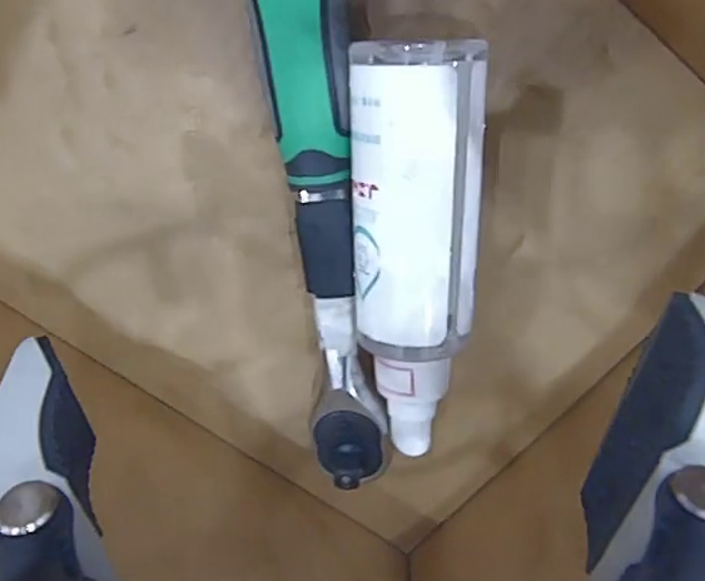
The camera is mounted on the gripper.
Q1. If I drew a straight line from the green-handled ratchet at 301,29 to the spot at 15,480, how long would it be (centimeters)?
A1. 12.9

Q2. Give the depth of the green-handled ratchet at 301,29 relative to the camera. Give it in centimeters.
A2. 16.6

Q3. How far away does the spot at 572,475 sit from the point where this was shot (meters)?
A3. 0.216

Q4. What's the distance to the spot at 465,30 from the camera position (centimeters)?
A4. 18.3

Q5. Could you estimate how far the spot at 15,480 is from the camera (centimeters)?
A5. 8.8

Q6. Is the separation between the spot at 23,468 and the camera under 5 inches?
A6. yep

